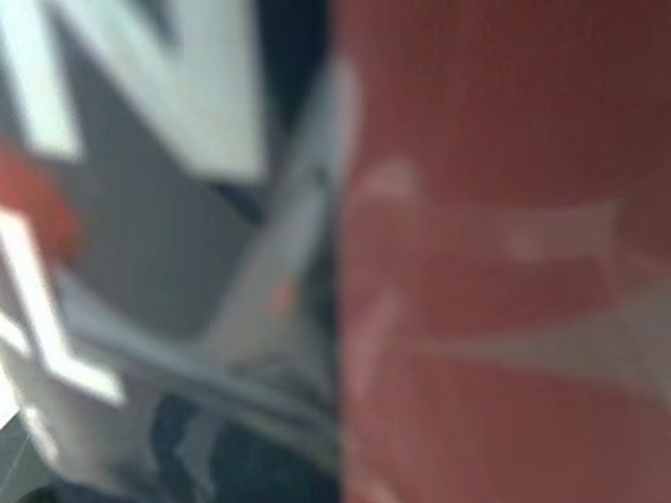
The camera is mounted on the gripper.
Could you tell me how far apart the spot at [516, 248] and the spot at [42, 43] really are in millimetres? Answer in a sentence.
Answer:
The segment joining the spot at [516, 248] and the spot at [42, 43] has a length of 31mm.
How far from the camera would you say the spot at [402, 356] is in millimetres? Answer in a sentence.
Answer:
The camera sees the spot at [402, 356] at a depth of 43mm.
How far does the spot at [318, 164] lie from the point of view of this shot in millimetres? Answer in a sentence.
Answer:
From the lens, the spot at [318, 164] is about 37mm away.
Depth to the spot at [475, 267], please. Report lengths in millimetres. Answer in a sentence.
Answer:
The distance from the camera to the spot at [475, 267] is 39mm.
Does the spot at [516, 248] fall at a range of less than 21mm from the camera? Yes or no?
Answer:
no
How far away from the viewer does the spot at [124, 403] sit in millimetres? Answer in a sentence.
Answer:
The spot at [124, 403] sits 51mm from the camera.
The spot at [124, 403] is how far from the spot at [606, 464] in millimetres? Answer in a sentence.
Answer:
In the real scene, the spot at [606, 464] and the spot at [124, 403] are separated by 39mm, point to point.
